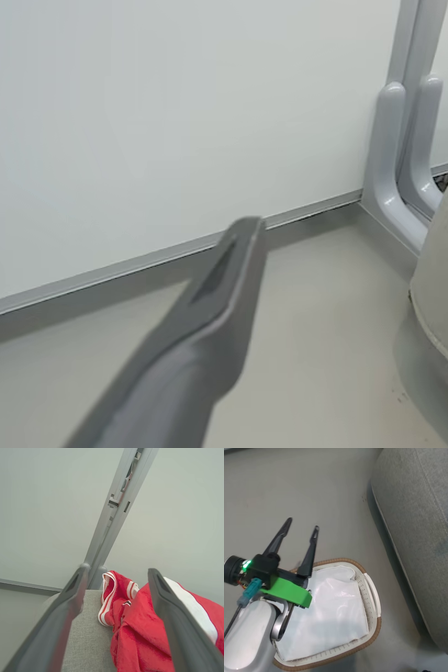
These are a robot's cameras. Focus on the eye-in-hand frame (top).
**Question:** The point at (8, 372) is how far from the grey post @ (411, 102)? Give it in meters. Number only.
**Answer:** 0.526

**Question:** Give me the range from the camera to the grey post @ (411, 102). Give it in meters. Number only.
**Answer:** 0.639

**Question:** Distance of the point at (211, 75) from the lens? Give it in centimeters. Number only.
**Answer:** 50.7

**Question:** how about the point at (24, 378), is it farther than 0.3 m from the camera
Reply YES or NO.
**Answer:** YES.

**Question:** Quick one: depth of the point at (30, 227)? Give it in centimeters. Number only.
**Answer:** 52.2

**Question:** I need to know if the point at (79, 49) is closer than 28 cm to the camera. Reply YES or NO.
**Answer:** NO.

